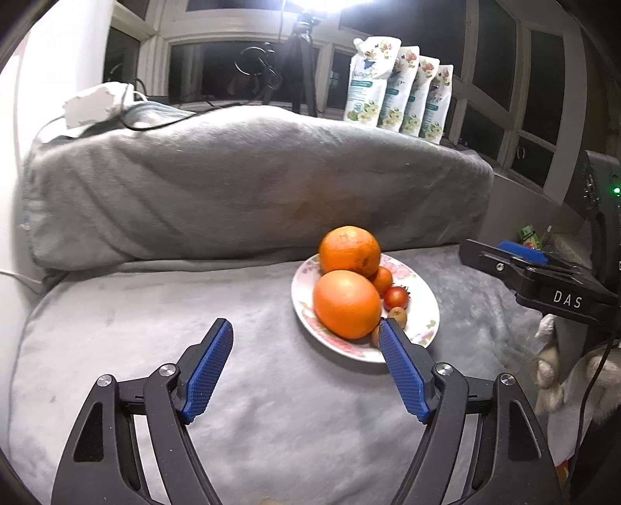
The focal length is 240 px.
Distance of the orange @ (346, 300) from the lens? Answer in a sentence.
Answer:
The estimated depth of the orange @ (346, 300) from the camera is 0.215 m.
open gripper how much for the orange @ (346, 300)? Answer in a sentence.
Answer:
The physical width of the orange @ (346, 300) comes out to 0.074 m.
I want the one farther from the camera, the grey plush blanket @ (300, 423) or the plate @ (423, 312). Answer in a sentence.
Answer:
Checking the grey plush blanket @ (300, 423) against the plate @ (423, 312), the farther from the camera turns out to be the plate.
